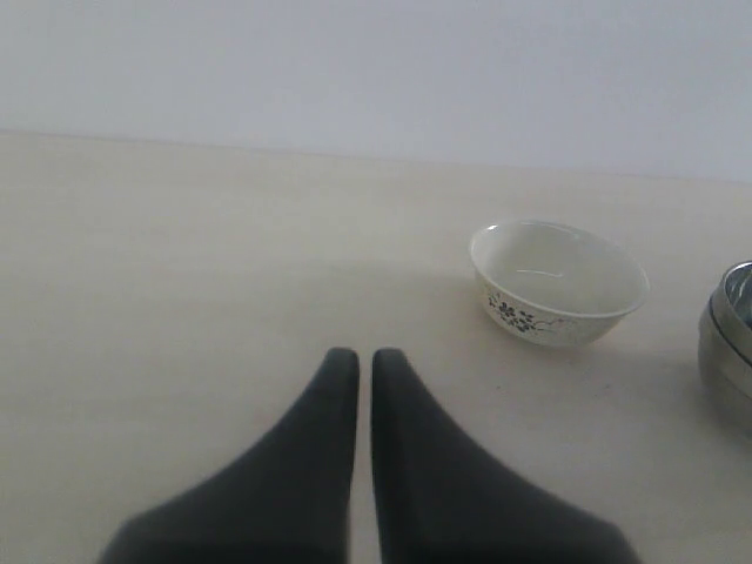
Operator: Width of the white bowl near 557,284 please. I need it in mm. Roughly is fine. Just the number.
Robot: 112
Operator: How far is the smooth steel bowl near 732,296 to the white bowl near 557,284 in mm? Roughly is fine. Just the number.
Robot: 131
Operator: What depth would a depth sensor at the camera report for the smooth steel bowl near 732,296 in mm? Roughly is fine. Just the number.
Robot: 358
